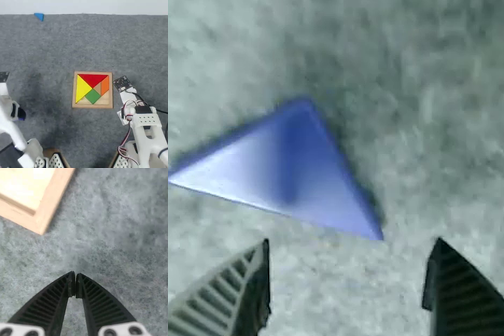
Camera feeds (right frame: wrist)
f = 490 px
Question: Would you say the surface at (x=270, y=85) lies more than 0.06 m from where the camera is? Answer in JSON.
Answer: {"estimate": true}

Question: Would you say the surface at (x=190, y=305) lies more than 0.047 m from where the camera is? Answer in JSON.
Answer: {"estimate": true}

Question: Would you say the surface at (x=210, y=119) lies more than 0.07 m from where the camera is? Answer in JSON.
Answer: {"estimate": true}

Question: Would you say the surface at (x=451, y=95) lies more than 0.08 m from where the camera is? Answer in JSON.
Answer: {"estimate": true}

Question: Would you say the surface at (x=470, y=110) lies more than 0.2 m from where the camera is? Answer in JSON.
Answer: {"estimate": false}

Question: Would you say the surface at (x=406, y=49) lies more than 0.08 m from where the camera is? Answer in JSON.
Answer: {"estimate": true}

